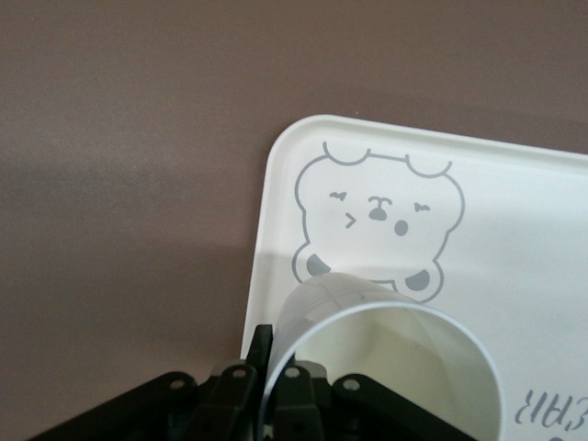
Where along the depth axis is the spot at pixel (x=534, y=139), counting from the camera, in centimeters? 21.7 centimeters
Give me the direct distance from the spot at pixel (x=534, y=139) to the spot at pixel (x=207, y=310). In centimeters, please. 22.9 centimeters
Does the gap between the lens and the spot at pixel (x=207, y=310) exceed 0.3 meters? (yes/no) No
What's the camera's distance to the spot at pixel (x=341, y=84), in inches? 8.5 inches
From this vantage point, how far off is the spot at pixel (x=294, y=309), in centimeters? 18.0 centimeters
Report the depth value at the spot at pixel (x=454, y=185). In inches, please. 8.5 inches
